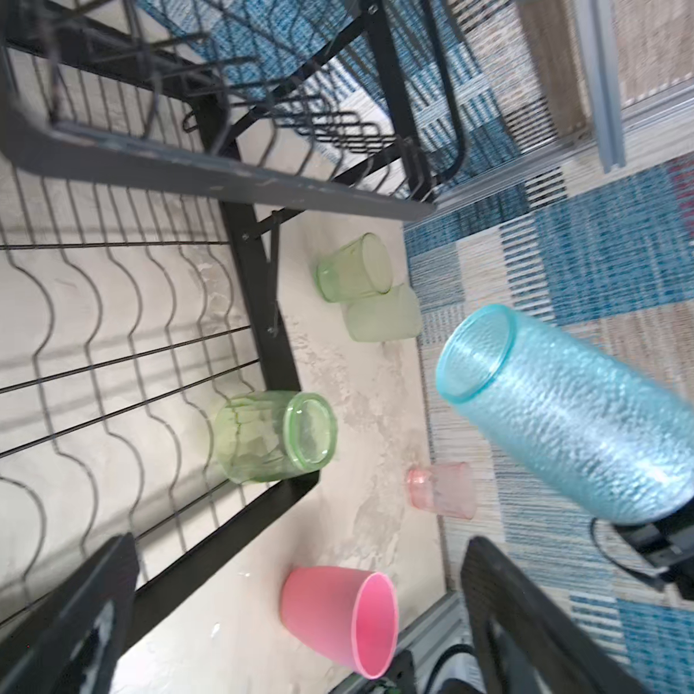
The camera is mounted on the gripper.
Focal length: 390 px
When laying out callouts, which side of the solid pink cup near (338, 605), right or left, is farther from the gripper?
Right
If the camera were rotated 180 degrees about its viewing axis, would the solid pink cup appear to the left of the gripper?
Yes
As a diptych made by cutting this image in two, which panel shows the part of the rack near (41, 133), left or right?
Left
